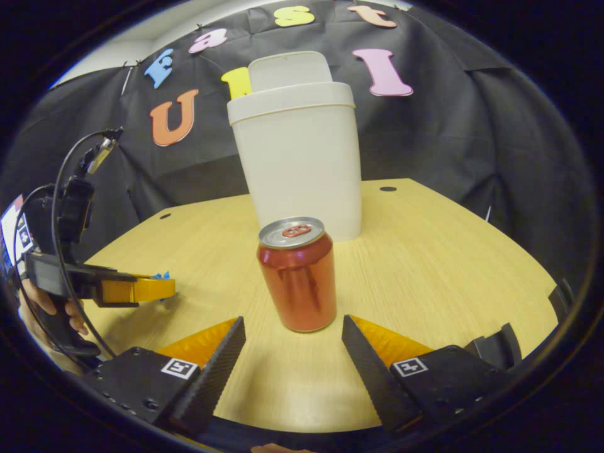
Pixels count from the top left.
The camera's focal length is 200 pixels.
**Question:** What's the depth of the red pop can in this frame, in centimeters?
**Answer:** 14.7 cm

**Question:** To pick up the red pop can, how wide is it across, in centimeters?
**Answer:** 5.8 cm

